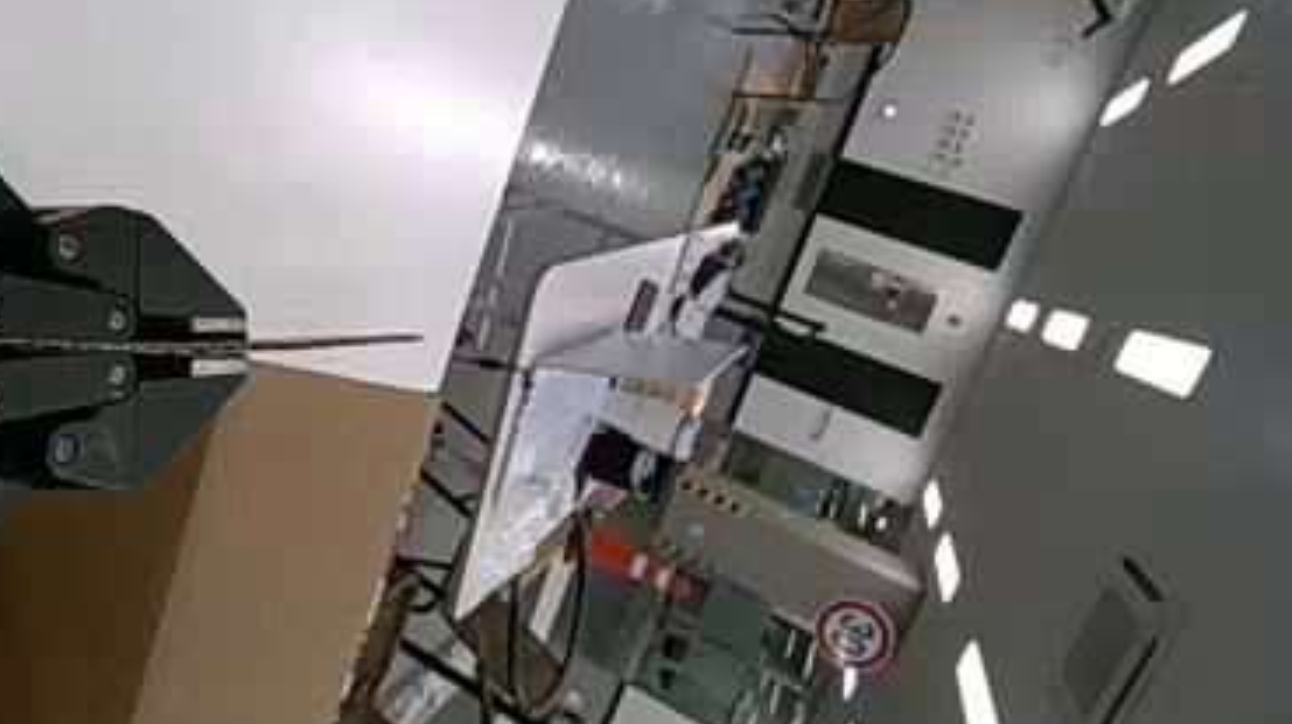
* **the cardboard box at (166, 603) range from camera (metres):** 0.23
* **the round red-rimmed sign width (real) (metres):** 0.43
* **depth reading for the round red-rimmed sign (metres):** 4.47
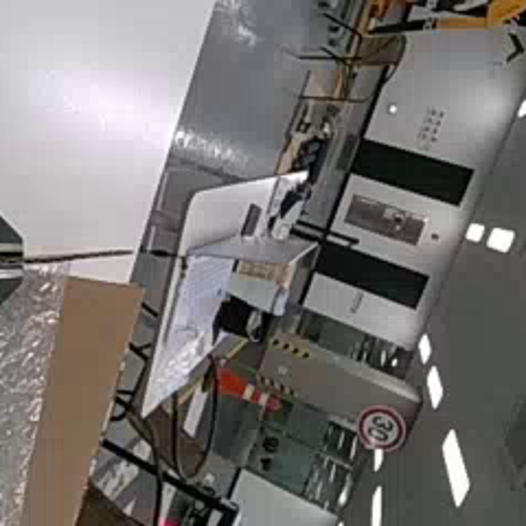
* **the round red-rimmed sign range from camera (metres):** 4.58
